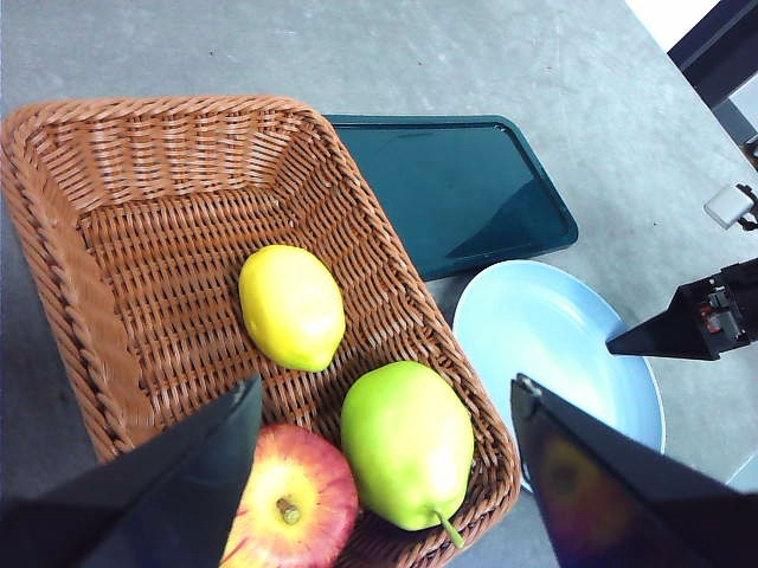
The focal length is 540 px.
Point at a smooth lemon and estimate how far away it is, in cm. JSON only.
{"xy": [293, 305], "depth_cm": 29.0}
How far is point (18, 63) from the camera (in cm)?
35.4
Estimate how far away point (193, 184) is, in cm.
35.5
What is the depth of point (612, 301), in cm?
52.6
